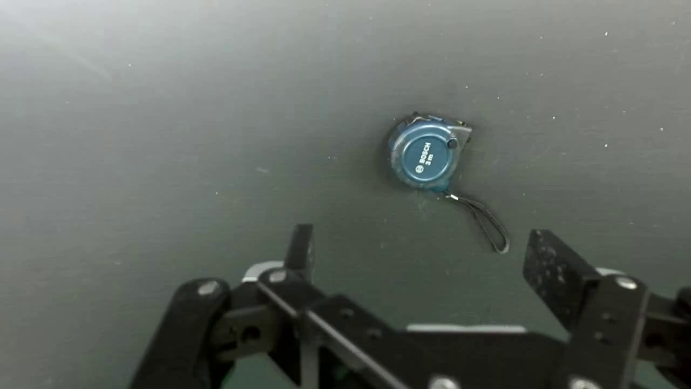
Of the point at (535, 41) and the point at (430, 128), the point at (430, 128) is higher.
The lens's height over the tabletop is 34.7 cm.
